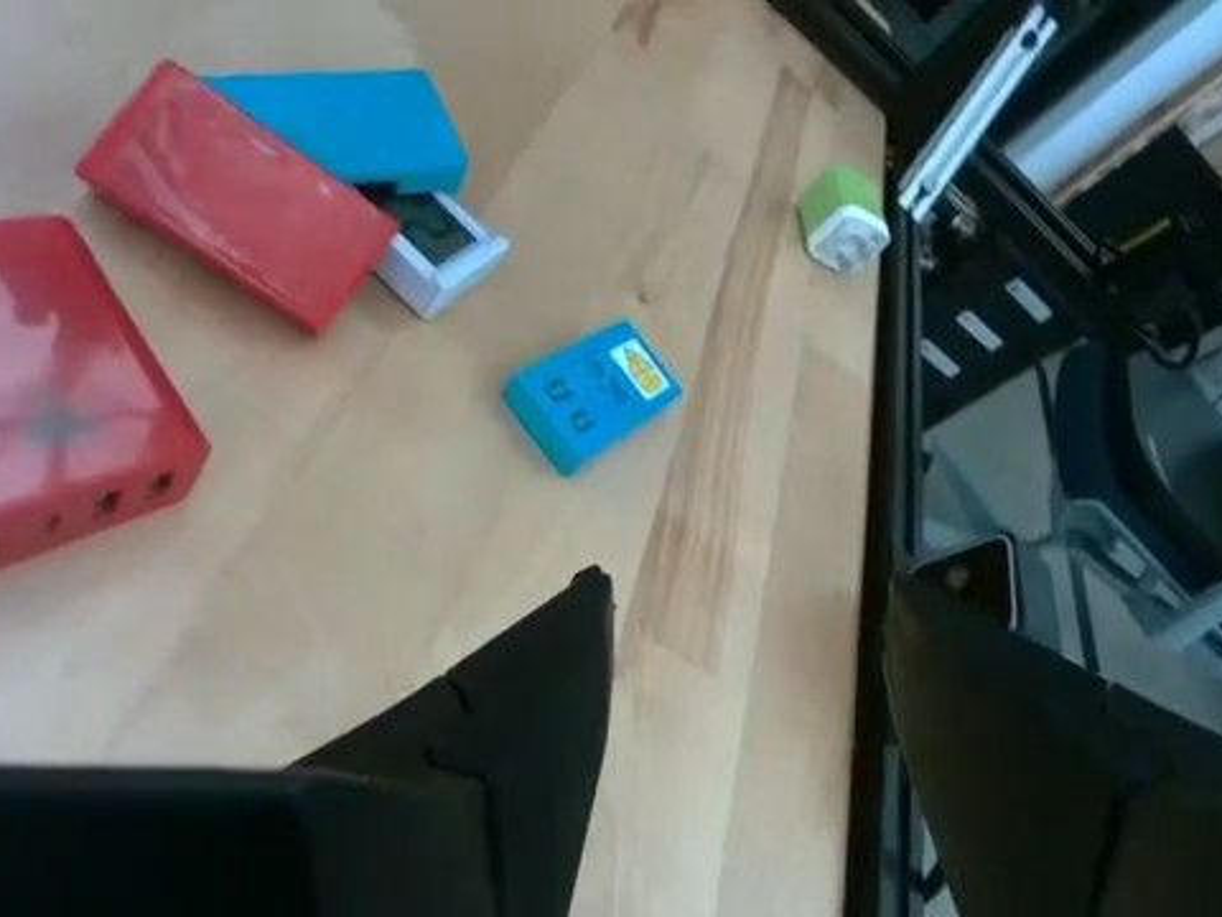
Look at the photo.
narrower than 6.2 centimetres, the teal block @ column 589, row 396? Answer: yes
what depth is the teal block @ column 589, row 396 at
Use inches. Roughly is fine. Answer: 10 inches
